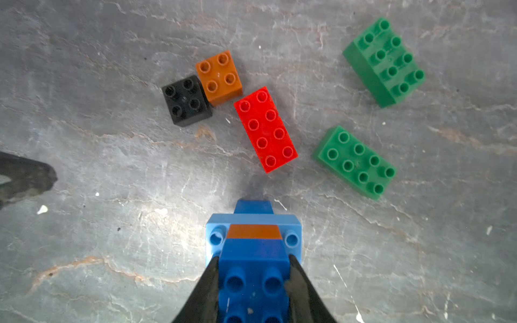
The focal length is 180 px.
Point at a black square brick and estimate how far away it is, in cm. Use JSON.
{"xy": [189, 105], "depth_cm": 15.0}
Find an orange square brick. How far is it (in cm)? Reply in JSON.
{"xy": [216, 70], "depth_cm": 15.4}
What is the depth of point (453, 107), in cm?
17.5
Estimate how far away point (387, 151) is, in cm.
17.6
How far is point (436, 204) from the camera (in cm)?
17.8
